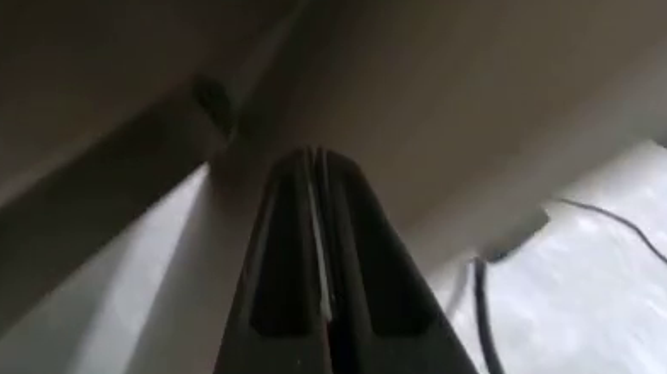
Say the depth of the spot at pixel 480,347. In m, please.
1.020m

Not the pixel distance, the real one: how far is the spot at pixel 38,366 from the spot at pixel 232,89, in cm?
39.7cm

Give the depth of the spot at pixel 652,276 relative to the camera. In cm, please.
136.9cm

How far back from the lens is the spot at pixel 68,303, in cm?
67.7cm

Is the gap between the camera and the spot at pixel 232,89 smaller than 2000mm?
yes

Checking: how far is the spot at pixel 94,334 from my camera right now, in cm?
66.8cm

